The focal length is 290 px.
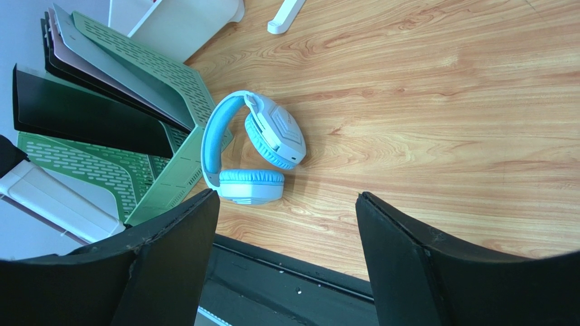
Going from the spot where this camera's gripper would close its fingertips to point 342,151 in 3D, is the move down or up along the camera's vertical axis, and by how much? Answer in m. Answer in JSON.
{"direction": "up", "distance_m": 0.032}

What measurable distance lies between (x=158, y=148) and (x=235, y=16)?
346 mm

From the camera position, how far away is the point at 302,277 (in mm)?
443

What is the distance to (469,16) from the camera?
0.363 meters

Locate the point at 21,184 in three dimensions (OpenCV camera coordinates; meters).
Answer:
(-0.398, 0.033, 0.435)

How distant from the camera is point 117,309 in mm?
66

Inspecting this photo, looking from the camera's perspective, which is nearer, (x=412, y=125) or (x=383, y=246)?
(x=383, y=246)

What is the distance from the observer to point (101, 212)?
1.713 ft

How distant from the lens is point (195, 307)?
117 mm

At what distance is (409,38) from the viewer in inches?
16.06

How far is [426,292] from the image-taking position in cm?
7.3

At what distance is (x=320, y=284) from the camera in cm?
42.2

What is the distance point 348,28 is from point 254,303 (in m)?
0.481

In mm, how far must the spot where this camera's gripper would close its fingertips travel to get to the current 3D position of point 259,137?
287

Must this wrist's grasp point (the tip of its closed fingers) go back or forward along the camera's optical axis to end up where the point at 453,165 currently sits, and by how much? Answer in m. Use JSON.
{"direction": "forward", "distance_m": 0.194}

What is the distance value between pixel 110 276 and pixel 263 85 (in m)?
0.549

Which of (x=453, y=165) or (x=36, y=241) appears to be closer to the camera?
(x=453, y=165)

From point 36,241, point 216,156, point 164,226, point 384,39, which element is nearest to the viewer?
point 164,226

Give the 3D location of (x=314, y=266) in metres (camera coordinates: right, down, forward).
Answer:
(0.042, 0.156, 0.433)

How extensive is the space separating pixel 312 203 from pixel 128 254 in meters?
0.397

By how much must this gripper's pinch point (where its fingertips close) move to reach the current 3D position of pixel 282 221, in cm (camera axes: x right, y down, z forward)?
(-0.6, 8.2, 33.8)

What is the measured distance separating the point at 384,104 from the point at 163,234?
0.383 metres

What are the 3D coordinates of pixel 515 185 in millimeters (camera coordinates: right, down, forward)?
(241, 25, 304)

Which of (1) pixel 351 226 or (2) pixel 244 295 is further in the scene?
(2) pixel 244 295

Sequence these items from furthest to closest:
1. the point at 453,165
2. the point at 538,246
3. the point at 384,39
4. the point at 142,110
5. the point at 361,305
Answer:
the point at 142,110 → the point at 384,39 → the point at 361,305 → the point at 453,165 → the point at 538,246

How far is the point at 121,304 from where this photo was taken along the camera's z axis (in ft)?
0.220

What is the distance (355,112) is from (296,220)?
0.632ft
